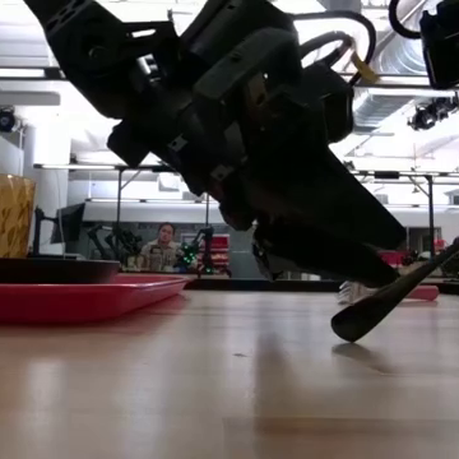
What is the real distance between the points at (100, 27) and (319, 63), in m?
0.151
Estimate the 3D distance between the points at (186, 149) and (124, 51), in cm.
8.5
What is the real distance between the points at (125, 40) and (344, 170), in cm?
17.7
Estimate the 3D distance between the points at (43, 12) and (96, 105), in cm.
7.8
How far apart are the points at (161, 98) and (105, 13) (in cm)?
7.6
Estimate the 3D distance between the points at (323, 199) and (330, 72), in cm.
10.2
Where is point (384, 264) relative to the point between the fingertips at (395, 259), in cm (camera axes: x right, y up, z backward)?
0.4, -0.4, -2.1
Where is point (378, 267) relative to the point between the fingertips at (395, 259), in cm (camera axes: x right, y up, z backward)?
0.1, -0.6, -2.1
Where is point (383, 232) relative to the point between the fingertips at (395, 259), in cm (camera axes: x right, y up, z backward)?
-1.4, 1.4, 1.8
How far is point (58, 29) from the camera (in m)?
0.301
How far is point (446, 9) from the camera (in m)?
0.289
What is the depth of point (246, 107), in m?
0.200
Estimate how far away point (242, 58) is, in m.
0.181
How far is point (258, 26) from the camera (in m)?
0.188
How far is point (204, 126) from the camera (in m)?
0.183
